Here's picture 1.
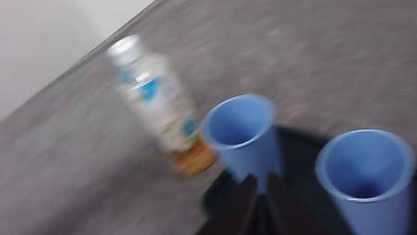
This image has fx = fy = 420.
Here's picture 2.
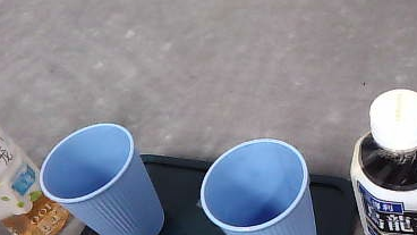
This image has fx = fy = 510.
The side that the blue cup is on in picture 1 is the right.
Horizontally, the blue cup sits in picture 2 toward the left.
